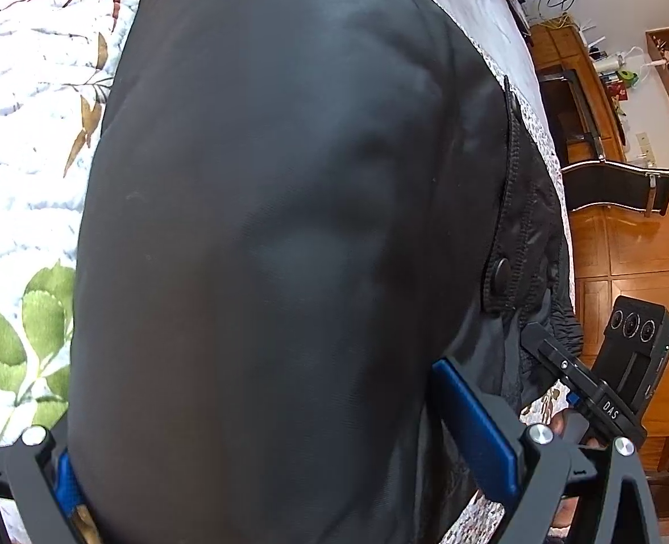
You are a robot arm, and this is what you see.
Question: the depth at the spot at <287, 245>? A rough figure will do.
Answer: 67 mm

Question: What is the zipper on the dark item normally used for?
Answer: It is used to open and close the fabric.

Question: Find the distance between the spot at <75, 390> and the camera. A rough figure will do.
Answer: 64 mm

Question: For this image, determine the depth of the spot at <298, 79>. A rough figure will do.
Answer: 70 mm

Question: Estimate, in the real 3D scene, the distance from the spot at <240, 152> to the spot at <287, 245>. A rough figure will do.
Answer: 21 mm

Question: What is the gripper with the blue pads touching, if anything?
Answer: A piece of dark clothing

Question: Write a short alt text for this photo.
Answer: Grippers with blue pads reach around a dark garment lying on a bed with leaf-patterned bedding.

